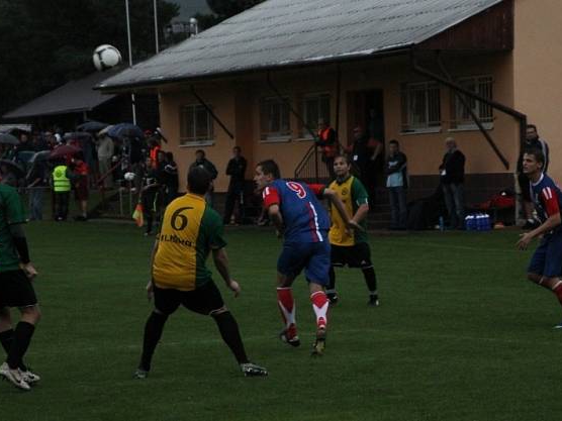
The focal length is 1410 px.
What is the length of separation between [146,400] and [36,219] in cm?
3057

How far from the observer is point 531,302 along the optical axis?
16.6 m

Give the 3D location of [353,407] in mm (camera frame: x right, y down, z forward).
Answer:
(498, 1357, 9689)

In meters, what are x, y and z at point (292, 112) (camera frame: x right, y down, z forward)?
(0.30, -2.51, 36.06)

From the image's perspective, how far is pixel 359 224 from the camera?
15292mm

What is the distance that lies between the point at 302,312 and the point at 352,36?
16875 millimetres

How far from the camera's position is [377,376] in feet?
36.5

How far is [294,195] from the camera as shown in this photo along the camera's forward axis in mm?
13055

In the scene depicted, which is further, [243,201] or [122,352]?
[243,201]

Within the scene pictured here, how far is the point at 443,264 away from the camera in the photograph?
22273mm

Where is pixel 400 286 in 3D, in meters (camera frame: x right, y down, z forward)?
(1.63, 1.03, 19.19)

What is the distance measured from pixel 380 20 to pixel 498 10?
4.34 meters

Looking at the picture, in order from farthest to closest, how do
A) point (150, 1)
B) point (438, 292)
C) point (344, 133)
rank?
point (150, 1) → point (344, 133) → point (438, 292)

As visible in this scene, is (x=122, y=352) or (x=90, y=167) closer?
(x=122, y=352)

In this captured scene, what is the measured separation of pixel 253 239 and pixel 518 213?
5.54 m

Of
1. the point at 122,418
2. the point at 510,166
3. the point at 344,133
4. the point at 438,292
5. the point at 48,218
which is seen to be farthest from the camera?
the point at 48,218

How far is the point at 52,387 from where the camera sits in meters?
11.1

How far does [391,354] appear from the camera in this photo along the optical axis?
12.3m

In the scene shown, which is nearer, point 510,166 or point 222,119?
point 510,166

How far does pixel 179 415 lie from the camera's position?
9.58 meters

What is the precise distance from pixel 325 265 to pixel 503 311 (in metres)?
3.49

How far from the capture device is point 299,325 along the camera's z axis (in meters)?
15.0

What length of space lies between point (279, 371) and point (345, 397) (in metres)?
1.49
